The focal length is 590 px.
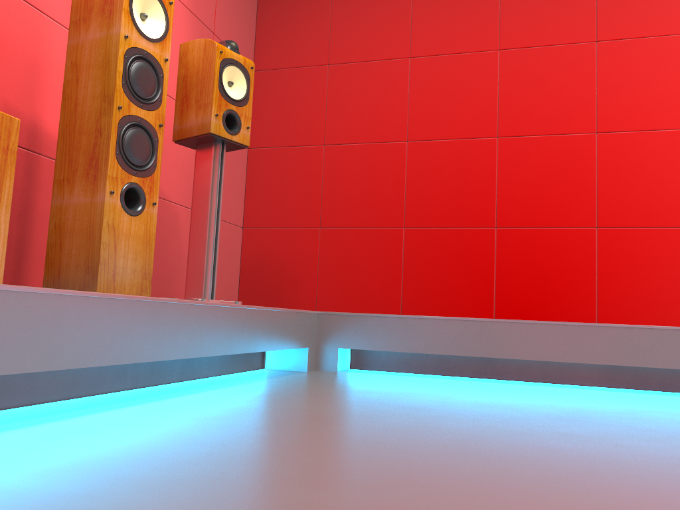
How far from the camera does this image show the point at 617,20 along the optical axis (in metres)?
3.11

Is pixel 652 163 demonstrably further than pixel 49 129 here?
Yes

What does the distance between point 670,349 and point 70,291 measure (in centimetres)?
202

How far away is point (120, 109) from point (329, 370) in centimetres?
136

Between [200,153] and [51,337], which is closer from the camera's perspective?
[51,337]

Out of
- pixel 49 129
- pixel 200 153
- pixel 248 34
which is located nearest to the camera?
pixel 49 129

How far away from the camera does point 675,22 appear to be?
3023 mm

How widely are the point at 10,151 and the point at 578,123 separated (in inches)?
108

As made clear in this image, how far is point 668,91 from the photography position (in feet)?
9.82

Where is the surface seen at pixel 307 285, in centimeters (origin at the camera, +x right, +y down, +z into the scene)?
(-19, 18, 344)

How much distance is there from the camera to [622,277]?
9.69 feet

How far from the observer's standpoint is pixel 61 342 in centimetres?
113

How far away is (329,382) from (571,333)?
952mm

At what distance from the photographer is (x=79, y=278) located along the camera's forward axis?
1664mm

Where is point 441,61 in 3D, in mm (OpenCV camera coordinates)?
(582, -1104, 3360)

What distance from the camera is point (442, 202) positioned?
10.7 ft

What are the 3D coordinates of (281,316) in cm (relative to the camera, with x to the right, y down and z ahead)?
(-21, 23, 217)

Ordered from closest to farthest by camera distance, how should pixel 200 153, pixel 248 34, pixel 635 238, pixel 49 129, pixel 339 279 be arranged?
pixel 49 129
pixel 200 153
pixel 635 238
pixel 339 279
pixel 248 34

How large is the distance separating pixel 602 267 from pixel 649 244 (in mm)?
247

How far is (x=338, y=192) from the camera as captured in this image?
3.45 m

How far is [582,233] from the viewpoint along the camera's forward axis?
303cm

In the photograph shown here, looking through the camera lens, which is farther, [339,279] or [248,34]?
[248,34]

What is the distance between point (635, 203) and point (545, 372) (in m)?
1.12
